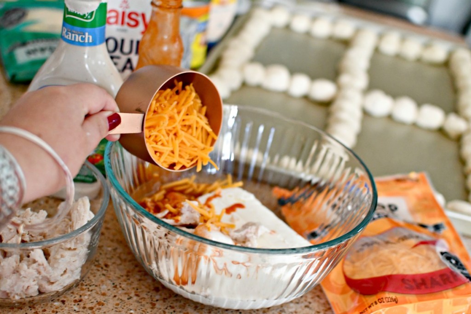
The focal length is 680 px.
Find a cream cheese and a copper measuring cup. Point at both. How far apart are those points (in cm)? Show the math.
Cream cheese: pixel (257, 216), depth: about 58.6 cm
Copper measuring cup: pixel (144, 96), depth: about 50.9 cm
Gap across the image: about 13.1 cm
Depth gap = 58.6 - 50.9 = 7.7 cm
Distance = sqrt(gap across the image^2 + depth gap^2) = sqrt(13.1^2 + 7.7^2) = 15.2 cm
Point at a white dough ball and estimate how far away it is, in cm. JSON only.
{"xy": [346, 120], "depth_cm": 84.4}
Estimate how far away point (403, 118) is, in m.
0.931
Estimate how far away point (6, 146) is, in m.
0.427
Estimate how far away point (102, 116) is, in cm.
47.3
